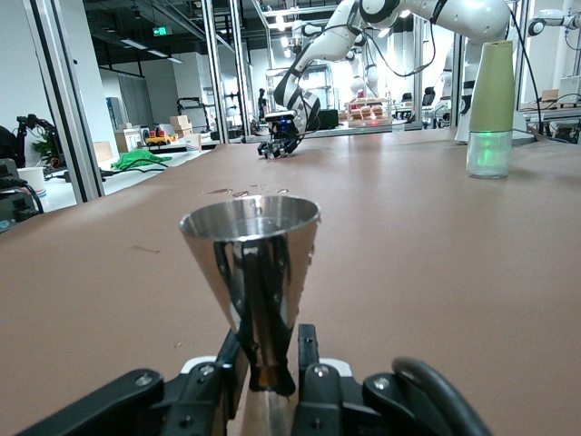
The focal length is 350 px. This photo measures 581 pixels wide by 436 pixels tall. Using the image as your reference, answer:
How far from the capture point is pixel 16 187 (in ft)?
2.01

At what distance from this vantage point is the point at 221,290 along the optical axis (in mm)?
111

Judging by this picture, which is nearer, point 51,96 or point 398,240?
point 398,240

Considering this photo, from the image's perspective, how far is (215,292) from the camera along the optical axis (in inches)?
4.53

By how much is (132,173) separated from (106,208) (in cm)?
61.0

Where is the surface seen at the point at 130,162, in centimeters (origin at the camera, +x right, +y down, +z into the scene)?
(-63.8, -23.4, 137.0)

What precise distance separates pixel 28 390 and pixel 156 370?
0.08m

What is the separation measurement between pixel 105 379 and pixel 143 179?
0.93m

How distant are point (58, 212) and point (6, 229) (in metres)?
0.08

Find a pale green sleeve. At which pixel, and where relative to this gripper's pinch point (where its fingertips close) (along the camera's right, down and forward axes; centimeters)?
[491, 100], offset (35.7, -27.5, 44.6)

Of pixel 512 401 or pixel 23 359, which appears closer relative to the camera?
pixel 512 401

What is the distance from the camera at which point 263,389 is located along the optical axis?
0.12 m

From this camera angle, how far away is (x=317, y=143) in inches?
59.15

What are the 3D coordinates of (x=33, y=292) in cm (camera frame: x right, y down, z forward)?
(-25.9, 7.0, 34.6)

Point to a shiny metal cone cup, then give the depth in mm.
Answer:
[250,245], 99 mm

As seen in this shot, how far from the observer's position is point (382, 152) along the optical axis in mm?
1114

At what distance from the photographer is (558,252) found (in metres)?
0.34

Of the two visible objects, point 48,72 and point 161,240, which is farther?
point 48,72

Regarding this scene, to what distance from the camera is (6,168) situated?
1.996 ft
